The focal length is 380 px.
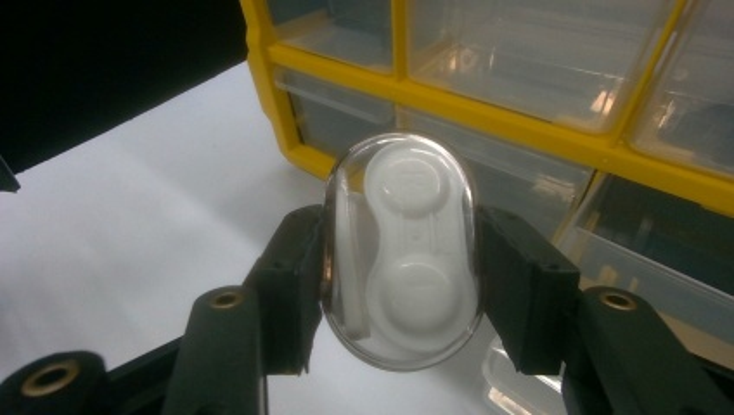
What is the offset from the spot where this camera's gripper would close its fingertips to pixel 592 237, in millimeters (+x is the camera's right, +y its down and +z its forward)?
(88, 4, 48)

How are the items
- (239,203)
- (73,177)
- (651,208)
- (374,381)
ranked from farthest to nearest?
(73,177)
(239,203)
(374,381)
(651,208)

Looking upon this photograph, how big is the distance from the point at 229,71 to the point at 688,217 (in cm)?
53.0

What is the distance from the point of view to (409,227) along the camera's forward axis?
8.3 cm

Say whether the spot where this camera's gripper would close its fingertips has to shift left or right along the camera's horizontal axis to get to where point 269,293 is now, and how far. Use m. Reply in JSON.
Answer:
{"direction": "left", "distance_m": 0.027}

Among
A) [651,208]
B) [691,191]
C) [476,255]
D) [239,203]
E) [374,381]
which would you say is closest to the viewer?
[476,255]

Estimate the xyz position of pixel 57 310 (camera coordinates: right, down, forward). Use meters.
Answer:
(-0.231, 0.077, 0.280)

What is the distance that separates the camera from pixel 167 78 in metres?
0.488

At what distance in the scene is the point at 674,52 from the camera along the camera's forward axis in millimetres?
139

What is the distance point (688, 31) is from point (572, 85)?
0.043 meters

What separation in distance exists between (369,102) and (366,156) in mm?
170

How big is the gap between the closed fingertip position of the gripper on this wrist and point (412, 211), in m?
0.031

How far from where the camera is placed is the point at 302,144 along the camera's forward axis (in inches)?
13.93

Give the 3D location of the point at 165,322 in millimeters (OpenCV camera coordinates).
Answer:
(-142, 81, 264)

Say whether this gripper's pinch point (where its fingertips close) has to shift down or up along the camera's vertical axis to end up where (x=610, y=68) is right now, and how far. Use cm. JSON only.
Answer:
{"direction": "up", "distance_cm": 6.7}

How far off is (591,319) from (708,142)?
137mm

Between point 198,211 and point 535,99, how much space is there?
0.287 m

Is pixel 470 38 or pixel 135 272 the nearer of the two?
pixel 470 38

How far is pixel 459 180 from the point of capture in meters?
0.089

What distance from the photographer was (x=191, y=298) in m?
0.276

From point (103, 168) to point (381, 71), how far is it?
0.334m

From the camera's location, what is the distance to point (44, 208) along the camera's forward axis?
0.361m

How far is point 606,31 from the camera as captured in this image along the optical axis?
149 millimetres

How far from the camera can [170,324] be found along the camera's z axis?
263 mm

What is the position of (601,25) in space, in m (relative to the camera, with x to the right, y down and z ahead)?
(0.095, -0.074, 0.149)

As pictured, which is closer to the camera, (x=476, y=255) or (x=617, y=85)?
(x=476, y=255)

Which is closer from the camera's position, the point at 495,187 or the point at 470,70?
the point at 470,70
